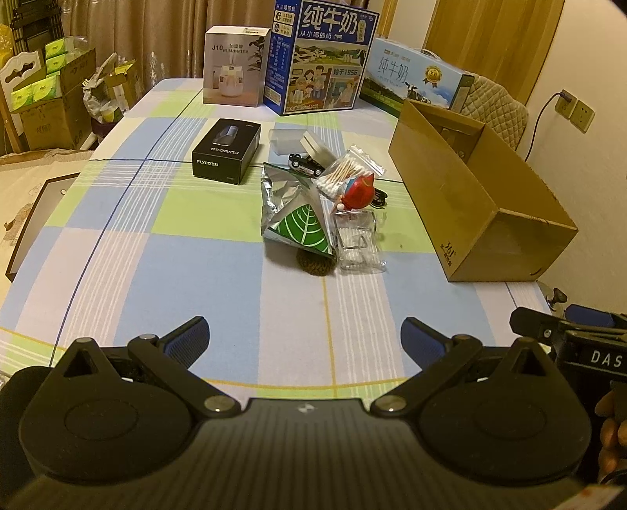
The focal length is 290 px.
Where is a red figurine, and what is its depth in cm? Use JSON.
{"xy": [357, 192], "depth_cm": 36.2}
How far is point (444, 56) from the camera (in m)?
0.682
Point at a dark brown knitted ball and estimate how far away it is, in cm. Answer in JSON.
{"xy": [316, 263], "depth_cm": 34.1}
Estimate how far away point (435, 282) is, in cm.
35.4
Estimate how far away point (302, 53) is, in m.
0.501
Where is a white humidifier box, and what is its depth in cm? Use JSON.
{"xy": [234, 70], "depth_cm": 54.0}
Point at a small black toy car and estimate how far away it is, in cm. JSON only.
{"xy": [307, 164], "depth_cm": 45.6}
